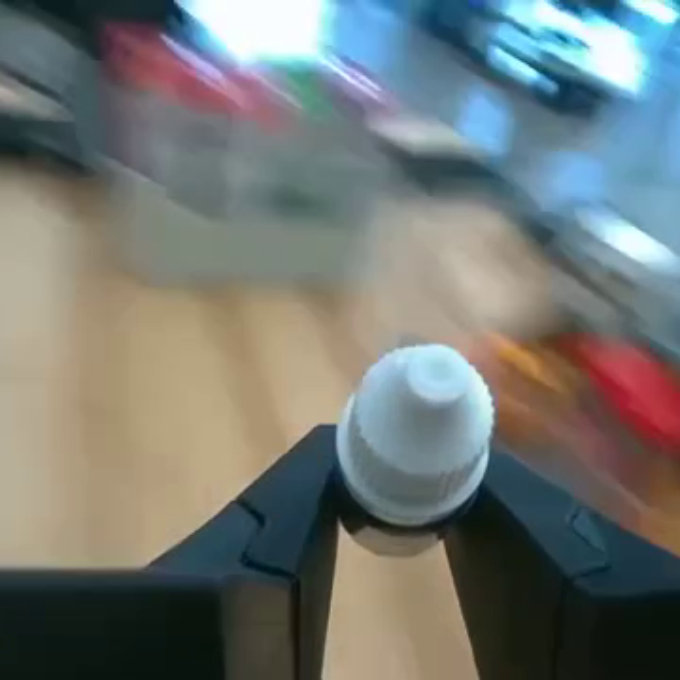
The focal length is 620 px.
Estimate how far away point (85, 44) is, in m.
0.45
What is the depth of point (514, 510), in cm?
7.2
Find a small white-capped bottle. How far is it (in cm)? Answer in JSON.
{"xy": [412, 454], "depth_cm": 7.6}
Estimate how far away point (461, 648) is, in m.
0.27
